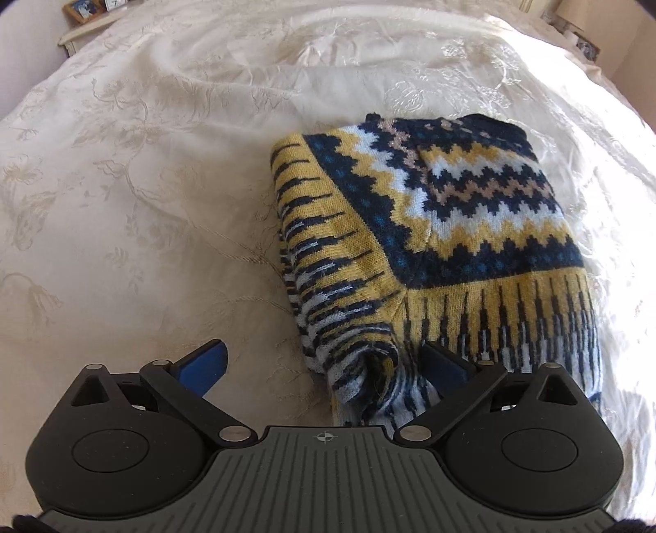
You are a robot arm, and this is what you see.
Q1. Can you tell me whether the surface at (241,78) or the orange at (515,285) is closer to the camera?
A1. I can't tell, because I don't see any orange.

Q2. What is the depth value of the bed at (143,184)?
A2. 17.4 cm

